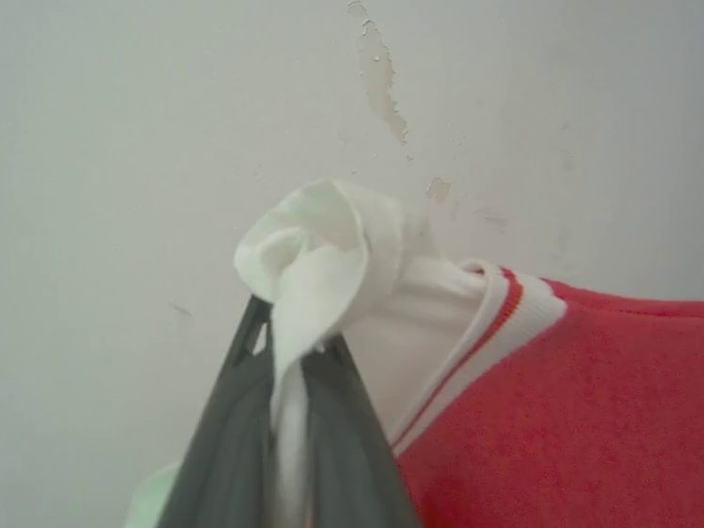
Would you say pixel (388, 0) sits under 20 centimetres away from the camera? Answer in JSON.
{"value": false}

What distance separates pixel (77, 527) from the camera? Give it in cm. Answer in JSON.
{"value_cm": 32.7}

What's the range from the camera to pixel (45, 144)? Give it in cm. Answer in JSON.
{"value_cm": 29.1}

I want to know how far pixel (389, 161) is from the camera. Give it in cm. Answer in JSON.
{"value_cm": 32.6}

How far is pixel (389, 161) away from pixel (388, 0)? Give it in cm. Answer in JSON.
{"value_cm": 11.6}

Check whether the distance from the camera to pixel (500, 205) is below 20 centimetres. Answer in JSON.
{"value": false}

